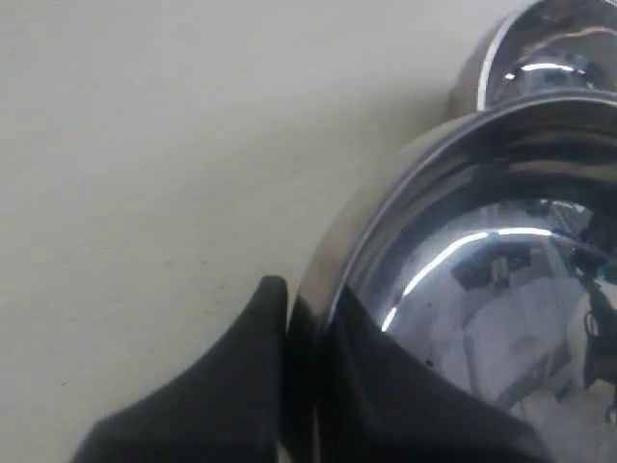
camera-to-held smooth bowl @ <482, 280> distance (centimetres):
16
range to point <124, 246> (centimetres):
23
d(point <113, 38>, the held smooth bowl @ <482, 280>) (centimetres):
21
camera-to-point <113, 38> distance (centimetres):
24
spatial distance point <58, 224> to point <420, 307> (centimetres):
17
